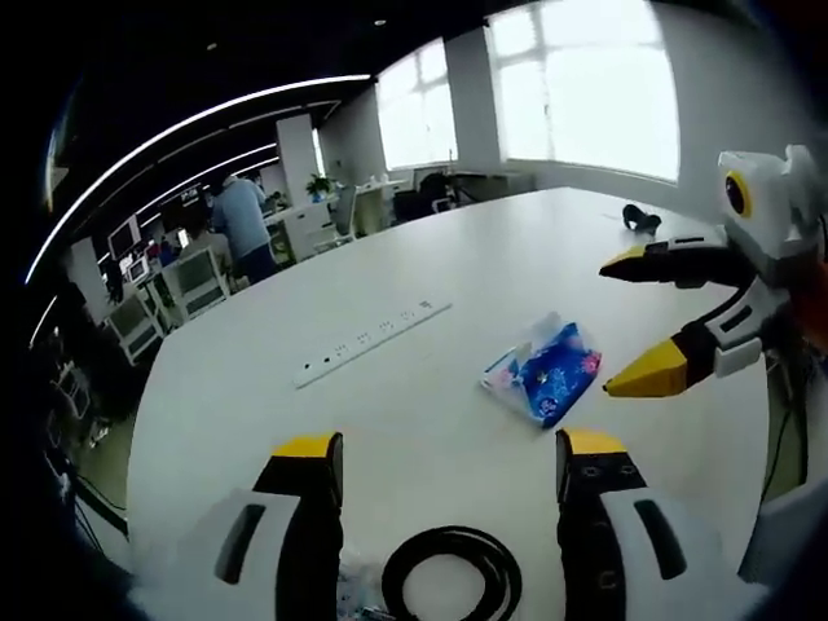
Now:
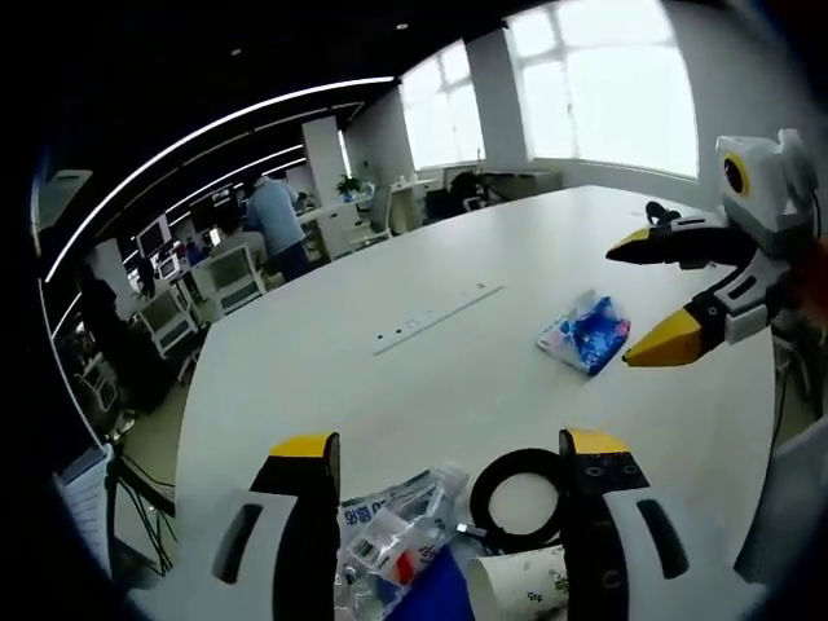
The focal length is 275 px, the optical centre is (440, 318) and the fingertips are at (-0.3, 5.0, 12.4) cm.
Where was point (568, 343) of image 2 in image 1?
[517, 389]
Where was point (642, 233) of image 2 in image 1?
[637, 250]
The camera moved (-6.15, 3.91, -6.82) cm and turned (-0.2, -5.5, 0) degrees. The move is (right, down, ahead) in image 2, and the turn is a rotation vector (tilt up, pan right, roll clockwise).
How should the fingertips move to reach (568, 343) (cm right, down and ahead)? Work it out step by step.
Same point in image 1: (517, 389)
Lens distortion: small
Without the rotation = (517, 389) rotated by (0.2, 5.5, 0) degrees = (546, 390)
Parallax in y = 390 - 343 = 47 px
Pixels from centre = 390 - 318 = 72 px
Depth = (focal length * move down - pixels from centre * move ahead) / parallax = (275 * 3.91 - 72 * (-6.82)) / 47 = (1075.25 - (-491.04)) / 47 = 1566.29 / 47 = 33.3 cm
Right of the camera ≈ 16.8 cm
Down from the camera ≈ 3.3 cm
From the fingertips = (right, down, depth) - fingertips = (16.8, 3.3, 33.3) - (-0.3, 5.0, 12.4) = (17.1, -1.7, 20.9) cm
Between the fingers? no
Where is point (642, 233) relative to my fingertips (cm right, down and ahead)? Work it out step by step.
Same point in image 1: (637, 250)
Lens distortion: too large to triangulate
Estimated depth ≈ 18.0 cm
Right of the camera ≈ 17.3 cm
Down from the camera ≈ -7.3 cm
From the fingertips = (right, down, depth) - fingertips = (17.3, -7.3, 18.0) - (-0.3, 5.0, 12.4) = (17.6, -12.3, 5.6) cm
Between the fingers? no
